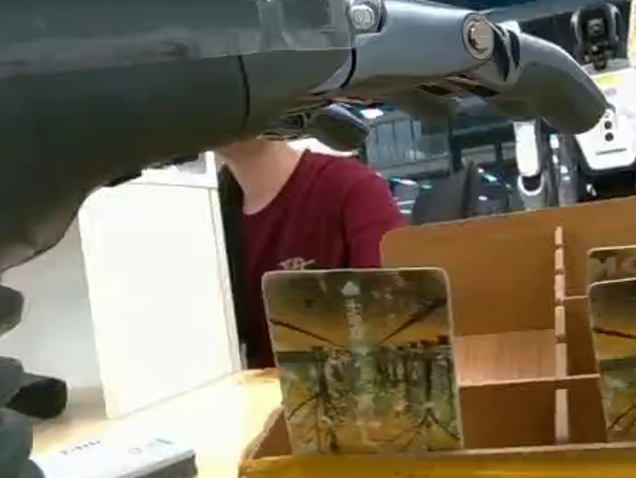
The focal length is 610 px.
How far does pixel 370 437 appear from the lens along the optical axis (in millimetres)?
174

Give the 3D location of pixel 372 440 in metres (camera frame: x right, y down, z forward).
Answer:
(0.016, 0.057, 0.174)

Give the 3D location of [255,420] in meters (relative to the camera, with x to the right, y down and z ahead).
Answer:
(-0.047, 0.144, 0.500)

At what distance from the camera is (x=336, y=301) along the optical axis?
0.546ft

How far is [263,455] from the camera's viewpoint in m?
0.187

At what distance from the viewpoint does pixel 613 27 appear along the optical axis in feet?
5.835

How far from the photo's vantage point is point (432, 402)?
0.164 m

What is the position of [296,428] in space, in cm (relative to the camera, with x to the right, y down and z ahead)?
(-0.6, 5.5, 18.1)

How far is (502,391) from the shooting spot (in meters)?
0.183

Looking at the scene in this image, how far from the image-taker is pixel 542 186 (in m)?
1.760

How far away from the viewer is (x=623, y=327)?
0.150 m

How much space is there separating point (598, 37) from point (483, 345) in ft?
5.998

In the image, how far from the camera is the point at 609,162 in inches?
64.73
